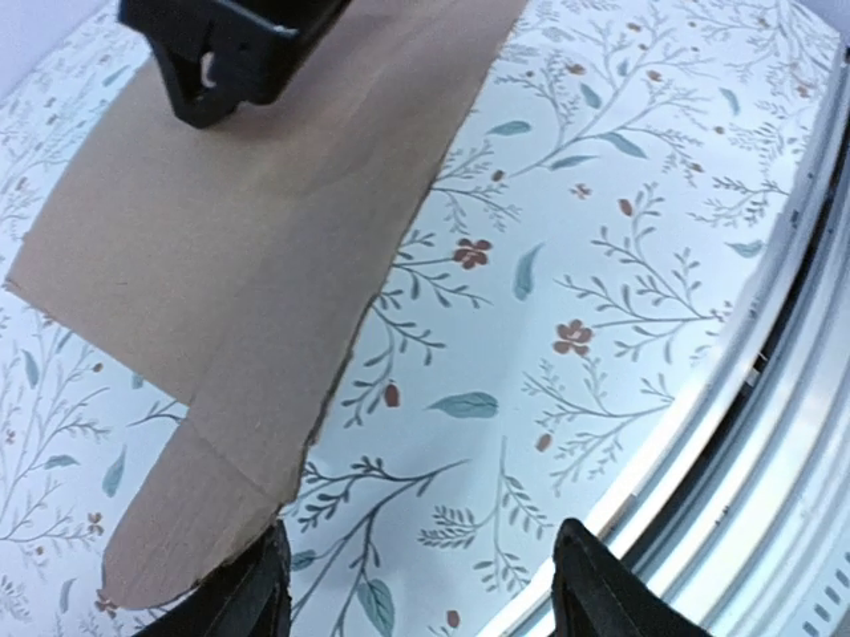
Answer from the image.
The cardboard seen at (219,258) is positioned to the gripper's left.
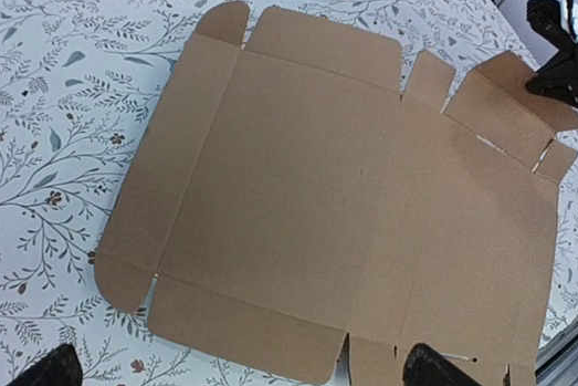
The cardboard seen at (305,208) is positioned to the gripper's right.
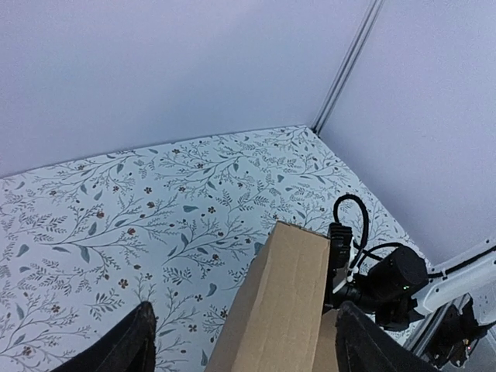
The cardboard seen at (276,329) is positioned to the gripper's right.
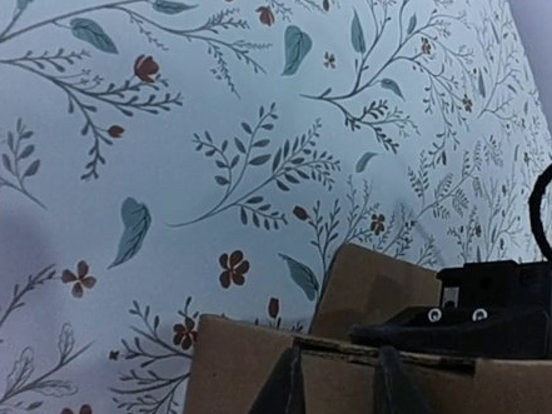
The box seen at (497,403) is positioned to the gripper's right.
